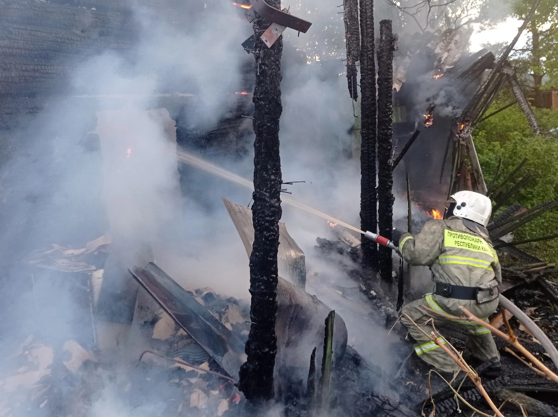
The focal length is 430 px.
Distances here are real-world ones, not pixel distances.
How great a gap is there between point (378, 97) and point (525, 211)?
402 centimetres

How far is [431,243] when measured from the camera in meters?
4.54

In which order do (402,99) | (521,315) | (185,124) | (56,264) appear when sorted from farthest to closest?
(402,99)
(185,124)
(56,264)
(521,315)

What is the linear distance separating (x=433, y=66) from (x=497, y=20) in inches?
603

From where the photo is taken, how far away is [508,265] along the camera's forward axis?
7483 mm

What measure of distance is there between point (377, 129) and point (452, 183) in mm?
3328

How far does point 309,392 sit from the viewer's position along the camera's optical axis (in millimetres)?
4227

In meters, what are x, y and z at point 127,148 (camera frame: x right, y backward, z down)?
(-2.54, -7.37, -1.03)

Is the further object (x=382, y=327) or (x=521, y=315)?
(x=382, y=327)

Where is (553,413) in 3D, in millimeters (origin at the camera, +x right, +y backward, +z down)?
(2714, -4140, 2020)

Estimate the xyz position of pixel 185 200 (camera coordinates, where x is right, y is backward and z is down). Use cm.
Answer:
(-194, -912, -19)

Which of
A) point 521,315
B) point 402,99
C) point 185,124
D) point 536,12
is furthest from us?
point 536,12

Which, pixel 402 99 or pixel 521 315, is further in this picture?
pixel 402 99

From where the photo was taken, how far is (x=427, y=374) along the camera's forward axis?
5.00 metres

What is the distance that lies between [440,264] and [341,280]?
95.9 inches

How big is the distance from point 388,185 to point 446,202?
4.32m

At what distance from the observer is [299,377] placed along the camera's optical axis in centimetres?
456

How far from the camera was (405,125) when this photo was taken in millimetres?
10766

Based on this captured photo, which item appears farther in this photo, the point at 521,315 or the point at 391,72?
the point at 391,72

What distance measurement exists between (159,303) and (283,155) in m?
6.92

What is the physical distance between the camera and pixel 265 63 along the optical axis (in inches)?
137

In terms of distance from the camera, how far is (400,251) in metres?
4.79

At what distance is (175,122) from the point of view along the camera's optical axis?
8316mm
